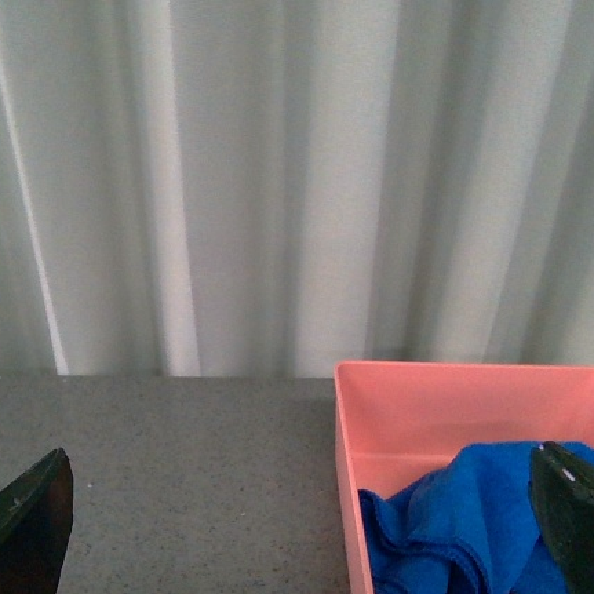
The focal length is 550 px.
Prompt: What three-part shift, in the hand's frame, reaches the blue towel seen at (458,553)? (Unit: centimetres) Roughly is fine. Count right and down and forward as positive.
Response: [+13, +23, +16]

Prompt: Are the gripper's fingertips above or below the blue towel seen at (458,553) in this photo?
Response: above

